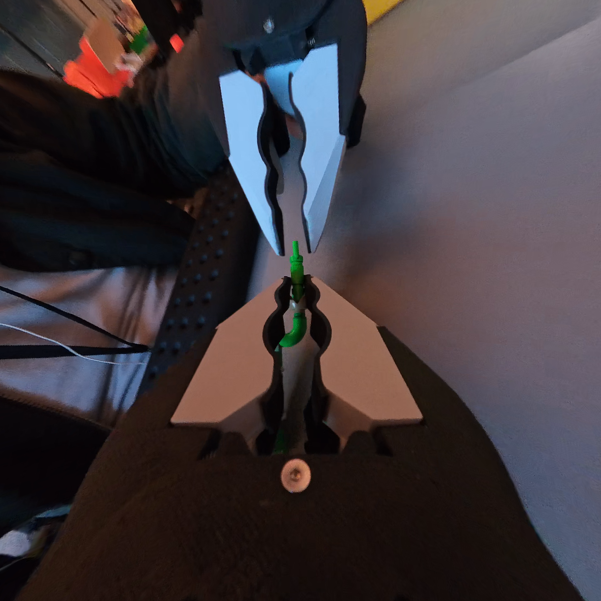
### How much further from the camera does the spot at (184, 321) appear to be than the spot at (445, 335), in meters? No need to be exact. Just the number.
0.10

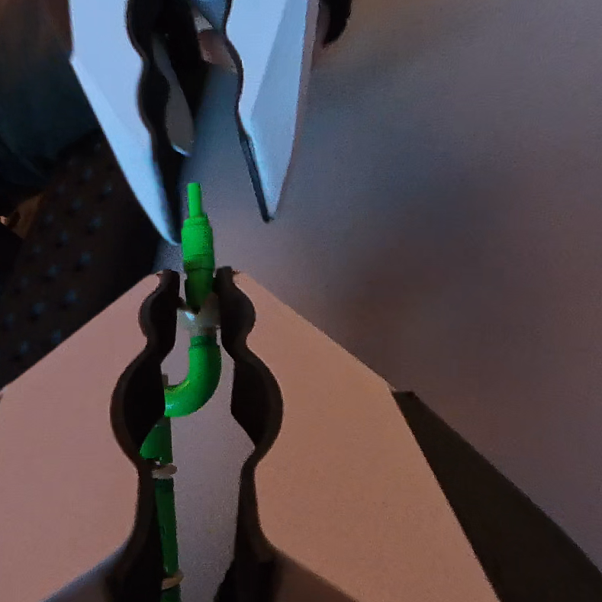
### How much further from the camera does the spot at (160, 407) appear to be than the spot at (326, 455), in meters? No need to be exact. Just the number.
0.02

